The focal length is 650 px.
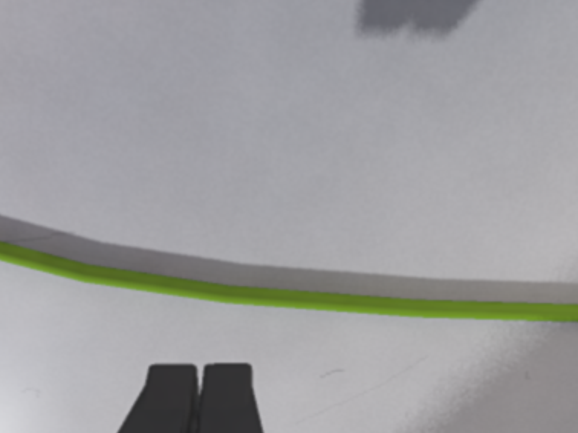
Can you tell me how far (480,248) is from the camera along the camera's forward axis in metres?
0.118

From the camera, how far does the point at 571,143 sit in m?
0.108

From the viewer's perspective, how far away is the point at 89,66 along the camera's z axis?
0.331 feet

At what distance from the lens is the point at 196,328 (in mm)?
126

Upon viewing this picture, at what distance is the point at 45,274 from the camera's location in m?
0.119

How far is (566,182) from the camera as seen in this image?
112 mm

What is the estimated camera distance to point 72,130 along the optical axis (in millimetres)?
106

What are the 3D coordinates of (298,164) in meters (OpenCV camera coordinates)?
(0.002, -0.009, 0.109)

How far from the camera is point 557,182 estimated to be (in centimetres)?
11.2

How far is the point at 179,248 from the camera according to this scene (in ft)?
0.384
